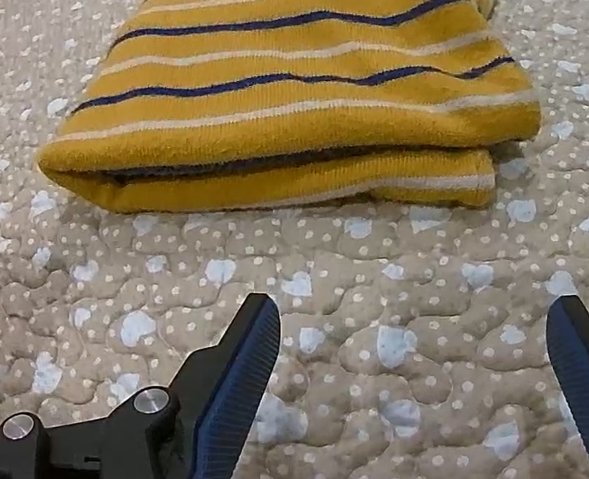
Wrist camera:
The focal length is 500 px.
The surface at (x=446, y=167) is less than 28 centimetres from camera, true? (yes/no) Yes
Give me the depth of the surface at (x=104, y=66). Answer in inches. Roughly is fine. About 9 inches from the camera.
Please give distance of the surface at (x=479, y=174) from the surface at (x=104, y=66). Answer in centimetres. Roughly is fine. 19 centimetres
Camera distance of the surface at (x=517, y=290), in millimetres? I'd estimate 164 millimetres.
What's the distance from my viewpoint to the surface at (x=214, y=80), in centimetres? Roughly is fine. Around 20 centimetres.
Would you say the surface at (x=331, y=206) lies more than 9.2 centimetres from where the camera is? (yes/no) Yes
